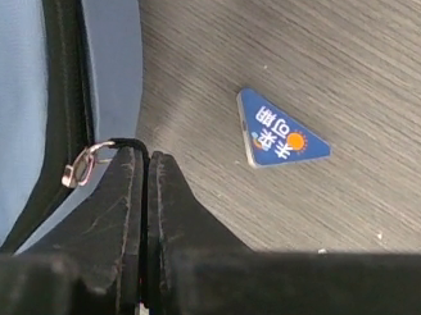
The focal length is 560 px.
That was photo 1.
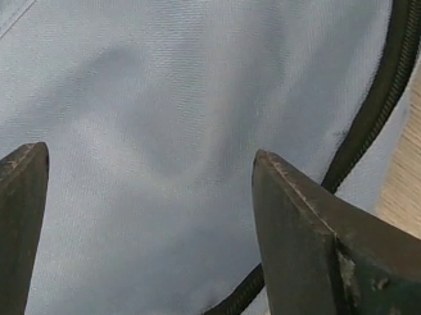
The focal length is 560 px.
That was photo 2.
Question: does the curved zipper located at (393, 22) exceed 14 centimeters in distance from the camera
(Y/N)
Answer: Y

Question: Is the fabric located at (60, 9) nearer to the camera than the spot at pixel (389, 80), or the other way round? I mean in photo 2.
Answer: the spot at pixel (389, 80)

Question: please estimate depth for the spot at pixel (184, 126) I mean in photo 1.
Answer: 28.0 centimeters

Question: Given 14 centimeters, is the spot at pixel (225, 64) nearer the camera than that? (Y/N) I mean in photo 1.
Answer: N

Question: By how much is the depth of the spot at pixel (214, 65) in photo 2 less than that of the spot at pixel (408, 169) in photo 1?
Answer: 5.7 centimeters

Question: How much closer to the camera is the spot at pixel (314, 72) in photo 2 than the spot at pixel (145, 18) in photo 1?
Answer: 5.6 centimeters

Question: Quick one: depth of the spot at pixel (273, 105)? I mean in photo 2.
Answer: 21.6 centimeters

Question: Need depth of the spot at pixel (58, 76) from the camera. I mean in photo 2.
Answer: 24.5 centimeters

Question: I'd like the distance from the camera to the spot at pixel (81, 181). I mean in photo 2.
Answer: 23.4 centimeters

